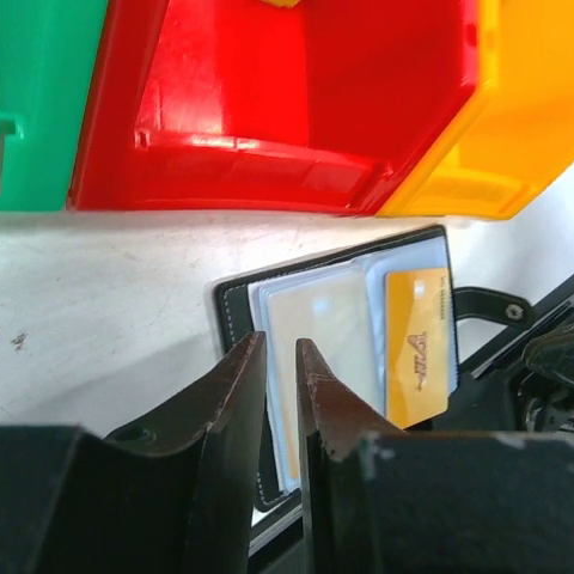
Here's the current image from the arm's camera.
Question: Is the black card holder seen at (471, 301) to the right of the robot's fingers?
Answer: yes

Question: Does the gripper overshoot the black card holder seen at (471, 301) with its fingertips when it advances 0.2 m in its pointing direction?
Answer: yes

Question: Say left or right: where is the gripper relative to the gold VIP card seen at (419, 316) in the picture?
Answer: left

